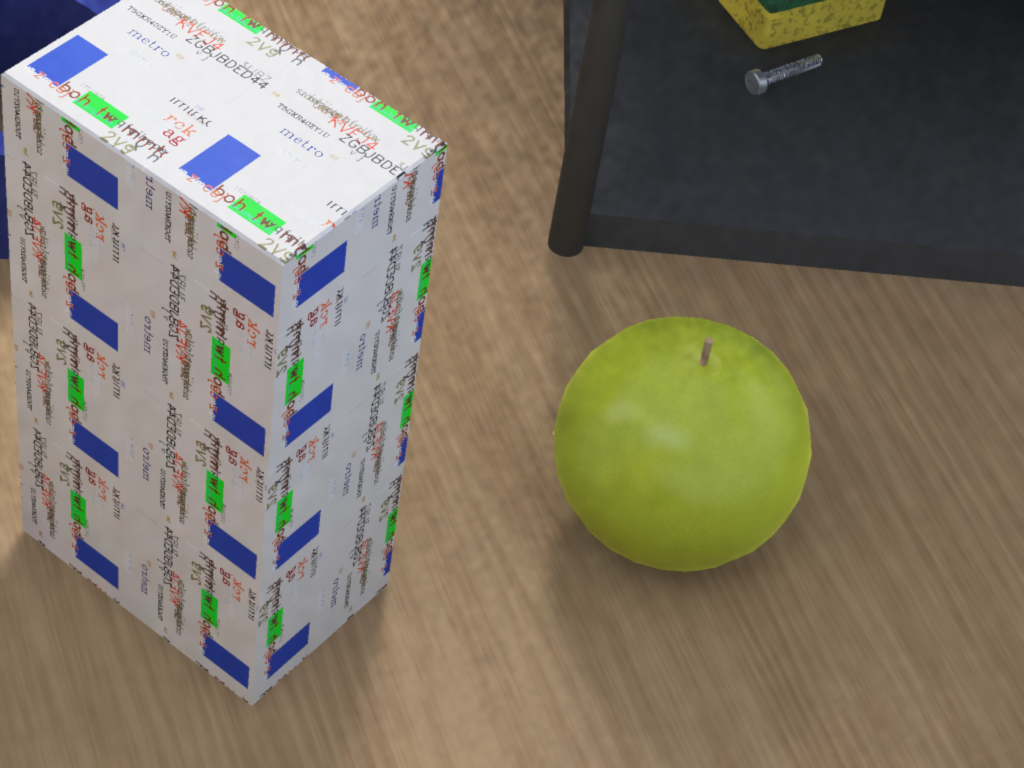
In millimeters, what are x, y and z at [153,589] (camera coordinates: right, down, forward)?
(-106, 61, 704)

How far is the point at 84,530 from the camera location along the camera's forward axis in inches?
28.01

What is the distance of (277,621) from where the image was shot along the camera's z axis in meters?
0.69

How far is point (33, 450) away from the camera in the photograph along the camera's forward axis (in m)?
0.70

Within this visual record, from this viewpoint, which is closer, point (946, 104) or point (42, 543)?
point (42, 543)

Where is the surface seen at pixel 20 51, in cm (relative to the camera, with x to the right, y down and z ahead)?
(-17.7, -12.0, 86.0)

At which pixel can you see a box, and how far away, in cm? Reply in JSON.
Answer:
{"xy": [214, 325], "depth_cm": 60.3}

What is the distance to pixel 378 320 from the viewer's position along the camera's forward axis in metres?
0.63

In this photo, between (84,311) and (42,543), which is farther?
(42,543)

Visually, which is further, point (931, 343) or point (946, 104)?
point (946, 104)

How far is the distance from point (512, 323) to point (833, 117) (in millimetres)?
160

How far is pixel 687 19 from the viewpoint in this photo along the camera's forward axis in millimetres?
922

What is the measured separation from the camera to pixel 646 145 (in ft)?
2.85

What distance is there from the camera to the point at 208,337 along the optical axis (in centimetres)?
60.8

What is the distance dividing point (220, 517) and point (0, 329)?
6.85 inches

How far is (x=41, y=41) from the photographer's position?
0.86 meters

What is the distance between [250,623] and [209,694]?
4.1 cm

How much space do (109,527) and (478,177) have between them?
0.764 ft
